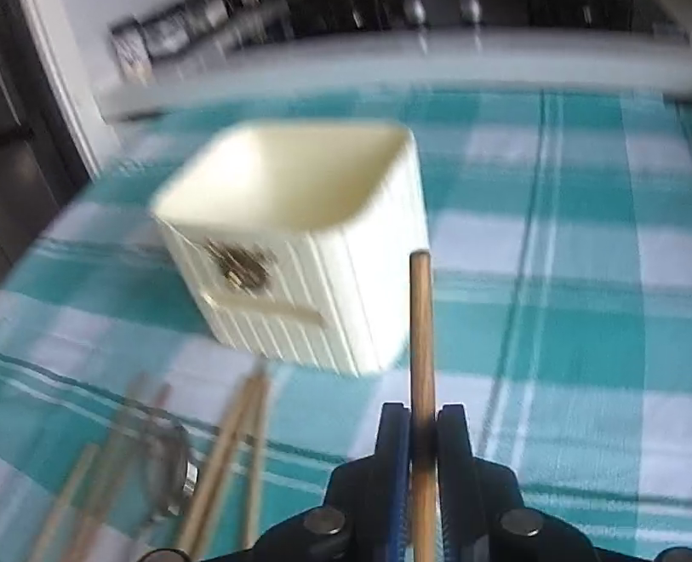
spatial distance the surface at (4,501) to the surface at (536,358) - 17 in.
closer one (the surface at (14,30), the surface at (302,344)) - The surface at (302,344).
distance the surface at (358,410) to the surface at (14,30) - 35 in.
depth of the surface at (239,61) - 32 in.
